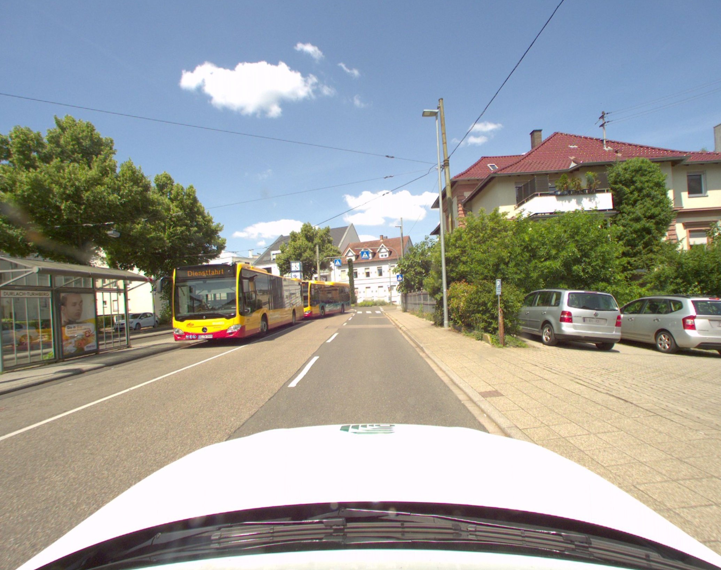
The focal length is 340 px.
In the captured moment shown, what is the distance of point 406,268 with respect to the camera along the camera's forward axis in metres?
27.4

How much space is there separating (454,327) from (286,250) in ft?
122

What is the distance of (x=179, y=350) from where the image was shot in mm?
11872

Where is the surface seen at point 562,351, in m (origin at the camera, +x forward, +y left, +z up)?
(8.33, -5.04, -1.63)

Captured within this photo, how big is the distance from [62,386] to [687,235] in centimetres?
2592

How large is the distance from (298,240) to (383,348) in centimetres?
3461

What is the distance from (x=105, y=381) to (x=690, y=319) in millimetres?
14590

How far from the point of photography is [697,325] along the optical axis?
28.7ft

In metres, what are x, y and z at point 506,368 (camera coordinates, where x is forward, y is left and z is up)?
(6.47, -2.83, -1.59)

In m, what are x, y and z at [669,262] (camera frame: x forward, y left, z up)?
(13.49, -12.41, 0.90)

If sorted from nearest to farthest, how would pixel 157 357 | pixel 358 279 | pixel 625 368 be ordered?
pixel 625 368, pixel 157 357, pixel 358 279

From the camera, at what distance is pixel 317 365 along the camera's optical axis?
7.88 meters

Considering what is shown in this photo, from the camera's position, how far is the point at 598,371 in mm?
5865

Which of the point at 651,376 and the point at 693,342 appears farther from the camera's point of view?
the point at 693,342

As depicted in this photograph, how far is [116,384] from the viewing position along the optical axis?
6673 millimetres

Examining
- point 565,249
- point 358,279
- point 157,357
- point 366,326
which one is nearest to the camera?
point 157,357

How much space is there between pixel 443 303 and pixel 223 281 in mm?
8598

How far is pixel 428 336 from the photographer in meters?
11.5

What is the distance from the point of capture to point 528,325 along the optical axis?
10.7 metres

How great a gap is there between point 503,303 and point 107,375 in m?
9.66

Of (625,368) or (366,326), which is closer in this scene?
(625,368)

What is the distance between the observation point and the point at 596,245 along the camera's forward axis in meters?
12.9

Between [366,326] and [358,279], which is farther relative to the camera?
[358,279]
